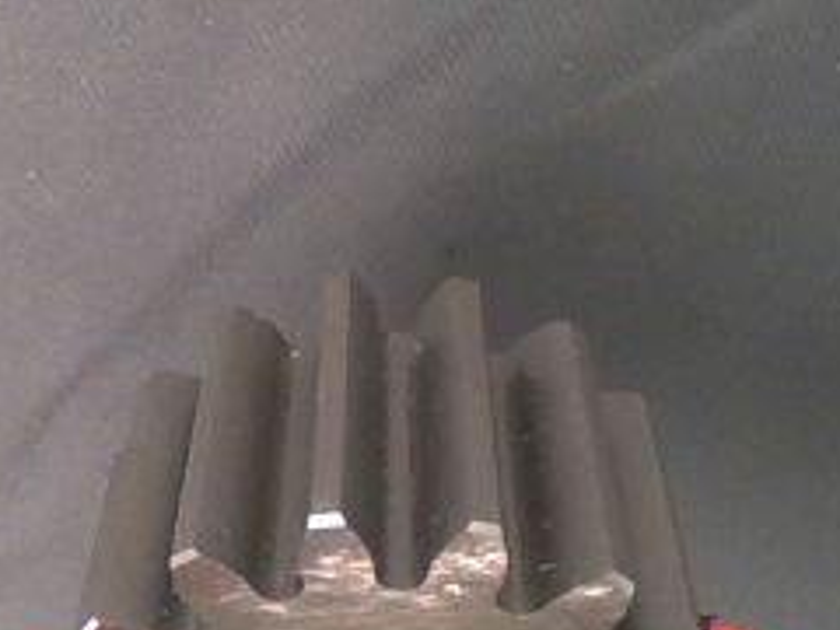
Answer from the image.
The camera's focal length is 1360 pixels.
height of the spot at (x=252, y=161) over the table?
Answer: 0mm.
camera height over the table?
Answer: 160mm.
